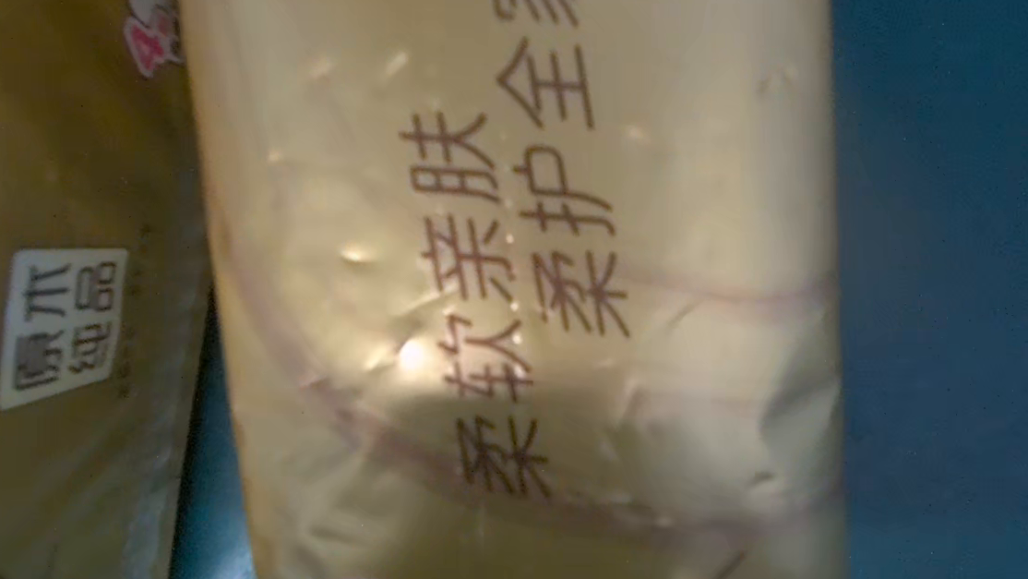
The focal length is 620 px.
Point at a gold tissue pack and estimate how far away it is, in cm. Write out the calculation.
Pixel: (504, 2)
Endpoints: (225, 339), (836, 316)
Size in pixels = √((836 − 225)² + (339 − 316)²) = 611 px
True size ≈ 7.8 cm
Depth = focal length × true size ÷ size in pixels = 620 × 7.8 ÷ 611 = 7.9 cm
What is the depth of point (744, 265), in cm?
7.5
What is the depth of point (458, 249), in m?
0.076
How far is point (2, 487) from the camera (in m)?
0.101
